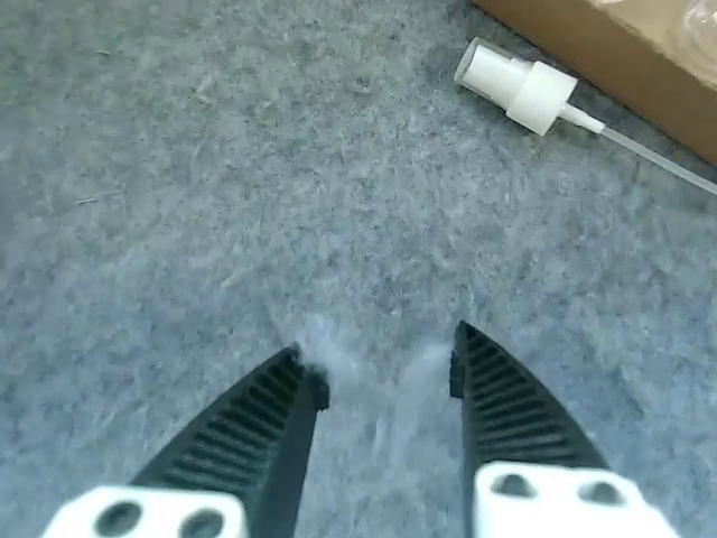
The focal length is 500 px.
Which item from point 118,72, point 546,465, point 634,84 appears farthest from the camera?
point 118,72

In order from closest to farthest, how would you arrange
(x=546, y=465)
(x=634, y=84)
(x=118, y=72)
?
(x=546, y=465) < (x=634, y=84) < (x=118, y=72)

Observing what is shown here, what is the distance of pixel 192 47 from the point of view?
0.671 feet

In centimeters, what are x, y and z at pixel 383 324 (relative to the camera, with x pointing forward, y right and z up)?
(19.2, 1.0, -2.1)

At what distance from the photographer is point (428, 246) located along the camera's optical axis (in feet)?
0.636

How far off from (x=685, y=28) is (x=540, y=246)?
0.104 metres

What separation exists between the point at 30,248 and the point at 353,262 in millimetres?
126

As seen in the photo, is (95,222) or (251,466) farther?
(95,222)

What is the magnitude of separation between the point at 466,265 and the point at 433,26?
0.096 metres

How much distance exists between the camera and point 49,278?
0.197 m

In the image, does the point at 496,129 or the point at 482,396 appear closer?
the point at 482,396

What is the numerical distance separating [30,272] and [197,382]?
79 mm

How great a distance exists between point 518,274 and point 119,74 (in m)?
0.176

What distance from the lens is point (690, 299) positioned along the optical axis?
0.189 meters

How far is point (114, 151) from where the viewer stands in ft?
0.661

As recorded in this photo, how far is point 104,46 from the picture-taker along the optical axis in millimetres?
206

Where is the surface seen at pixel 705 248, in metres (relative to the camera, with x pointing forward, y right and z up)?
(0.190, 0.130, 0.008)

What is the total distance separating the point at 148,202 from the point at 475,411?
0.514ft

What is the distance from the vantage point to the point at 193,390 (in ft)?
0.630

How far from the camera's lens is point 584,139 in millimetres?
196

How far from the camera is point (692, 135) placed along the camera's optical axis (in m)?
0.186

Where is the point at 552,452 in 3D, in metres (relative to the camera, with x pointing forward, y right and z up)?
(0.083, 0.032, -0.030)
